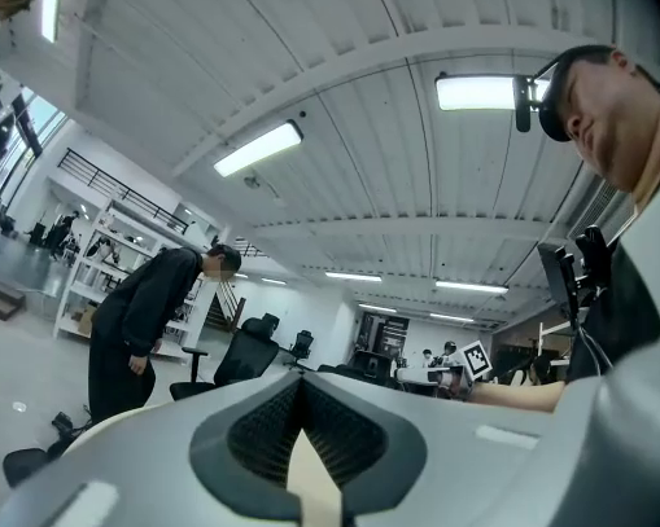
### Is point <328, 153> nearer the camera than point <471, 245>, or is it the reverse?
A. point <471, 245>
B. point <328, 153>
B.

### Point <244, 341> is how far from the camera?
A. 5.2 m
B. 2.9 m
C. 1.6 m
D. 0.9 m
C.

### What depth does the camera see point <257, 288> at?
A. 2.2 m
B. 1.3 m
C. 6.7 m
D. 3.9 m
C.

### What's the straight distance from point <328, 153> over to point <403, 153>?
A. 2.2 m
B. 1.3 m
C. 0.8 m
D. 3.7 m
C.

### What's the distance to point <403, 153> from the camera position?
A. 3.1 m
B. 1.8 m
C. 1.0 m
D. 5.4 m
B.

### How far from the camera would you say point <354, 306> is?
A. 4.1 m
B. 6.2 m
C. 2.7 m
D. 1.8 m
B.

